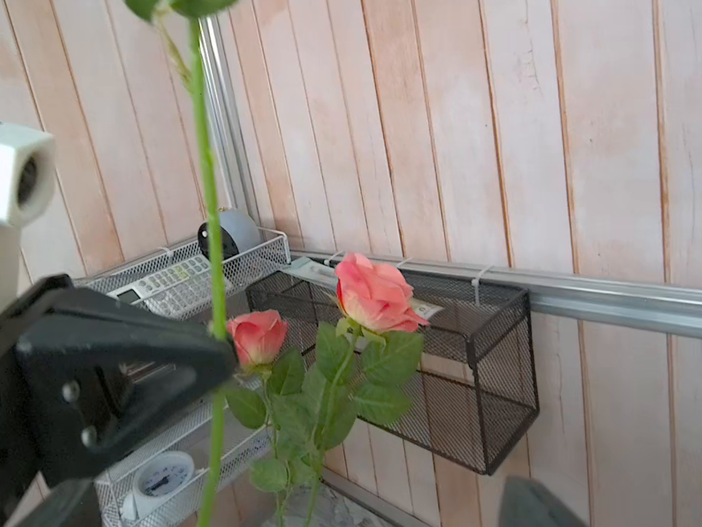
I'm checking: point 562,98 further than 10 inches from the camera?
yes
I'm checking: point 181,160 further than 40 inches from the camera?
no
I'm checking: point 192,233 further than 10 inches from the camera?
yes
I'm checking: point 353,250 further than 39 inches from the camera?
no
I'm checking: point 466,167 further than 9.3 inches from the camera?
yes
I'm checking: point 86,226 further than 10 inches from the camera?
yes
